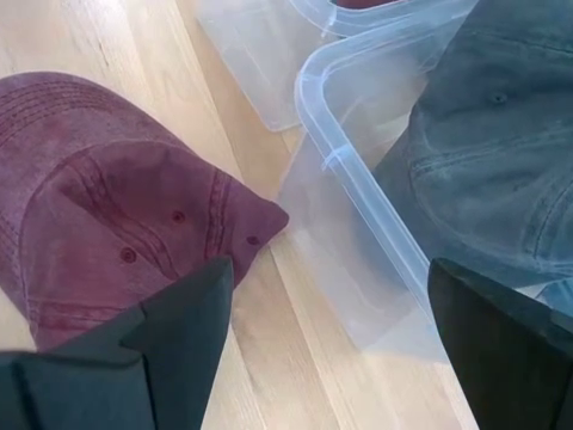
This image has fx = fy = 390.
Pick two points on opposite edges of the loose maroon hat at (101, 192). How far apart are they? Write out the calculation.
Real size ≈ 15.8 cm
Endpoints: (20, 310), (153, 118)
Size in the image = √((153 - 20)² + (310 - 118)²) = 234 px
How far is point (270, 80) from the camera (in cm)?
36.5
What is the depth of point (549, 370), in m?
0.063
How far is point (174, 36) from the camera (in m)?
0.349
